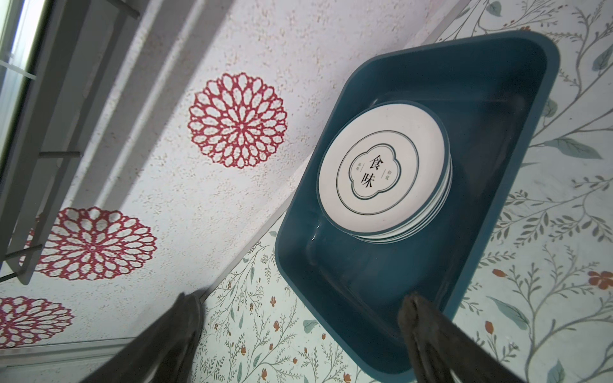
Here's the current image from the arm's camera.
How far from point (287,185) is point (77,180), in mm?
Roughly 364 mm in a straight line.
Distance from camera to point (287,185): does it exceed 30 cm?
Yes
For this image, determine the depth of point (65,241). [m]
About 0.397 m from the camera.
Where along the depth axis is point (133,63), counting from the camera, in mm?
It's roughly 282 mm from the lens.
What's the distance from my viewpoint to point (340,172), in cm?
The camera is 34.0 cm from point (340,172).
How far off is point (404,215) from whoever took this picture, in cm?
About 24.4 cm from the camera.
